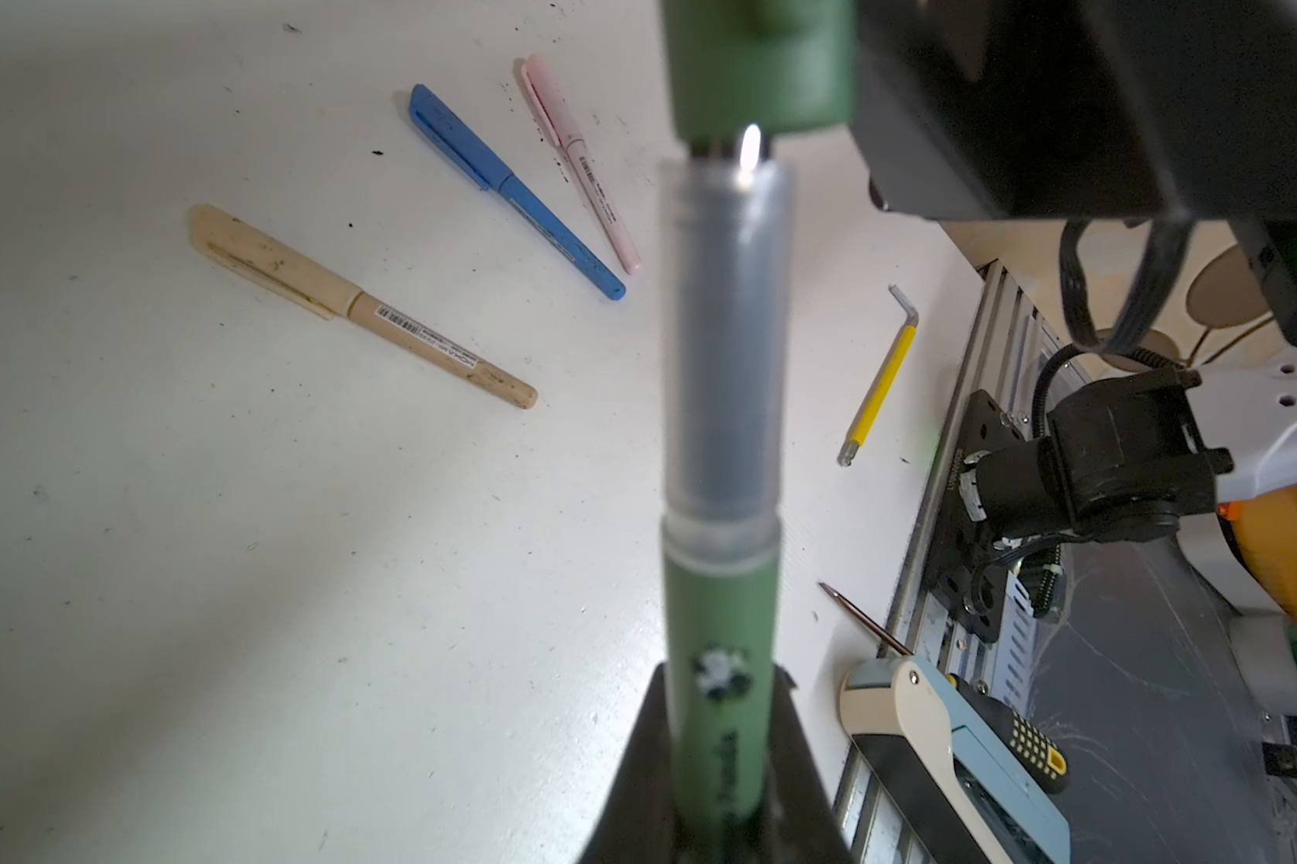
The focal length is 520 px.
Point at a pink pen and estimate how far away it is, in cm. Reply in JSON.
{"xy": [551, 108], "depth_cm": 30.6}
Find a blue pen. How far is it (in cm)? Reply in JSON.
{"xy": [432, 114], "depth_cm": 26.0}
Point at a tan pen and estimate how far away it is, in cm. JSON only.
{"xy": [224, 237], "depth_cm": 19.6}
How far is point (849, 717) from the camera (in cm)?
27.6
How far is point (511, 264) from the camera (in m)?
0.268
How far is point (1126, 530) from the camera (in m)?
0.304
